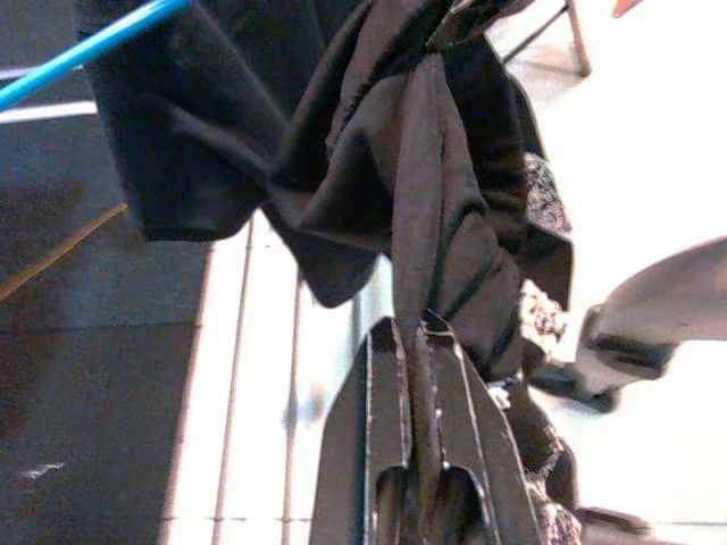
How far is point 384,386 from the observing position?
0.249 feet

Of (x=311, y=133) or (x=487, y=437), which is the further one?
(x=311, y=133)

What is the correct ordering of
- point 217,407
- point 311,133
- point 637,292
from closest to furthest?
point 311,133 < point 637,292 < point 217,407

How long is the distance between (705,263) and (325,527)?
1.516 feet

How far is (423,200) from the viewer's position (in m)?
0.108

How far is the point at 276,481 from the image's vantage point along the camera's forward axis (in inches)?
32.89

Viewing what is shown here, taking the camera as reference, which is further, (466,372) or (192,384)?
(192,384)

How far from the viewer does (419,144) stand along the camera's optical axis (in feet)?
0.378

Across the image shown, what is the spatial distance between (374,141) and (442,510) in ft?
0.323

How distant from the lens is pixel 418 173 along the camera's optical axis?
0.365 feet

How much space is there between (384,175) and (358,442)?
87 millimetres

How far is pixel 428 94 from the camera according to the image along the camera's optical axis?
0.404 feet

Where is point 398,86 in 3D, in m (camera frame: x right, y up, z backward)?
(0.009, 0.054, -0.132)

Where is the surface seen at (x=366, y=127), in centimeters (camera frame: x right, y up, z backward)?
(0.0, 4.2, -13.2)

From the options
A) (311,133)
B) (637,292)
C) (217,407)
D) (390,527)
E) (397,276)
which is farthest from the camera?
(217,407)

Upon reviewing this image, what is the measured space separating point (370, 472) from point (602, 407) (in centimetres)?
90.4

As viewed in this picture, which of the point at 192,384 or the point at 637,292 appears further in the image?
the point at 192,384

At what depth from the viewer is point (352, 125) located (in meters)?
0.134

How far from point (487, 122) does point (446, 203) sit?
3.06 inches

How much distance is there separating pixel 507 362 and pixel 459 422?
6.8cm

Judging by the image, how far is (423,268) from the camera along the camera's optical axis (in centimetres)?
9.9

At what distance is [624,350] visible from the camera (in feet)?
1.753

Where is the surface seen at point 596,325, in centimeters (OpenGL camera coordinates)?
(28.0, -6.4, -55.6)
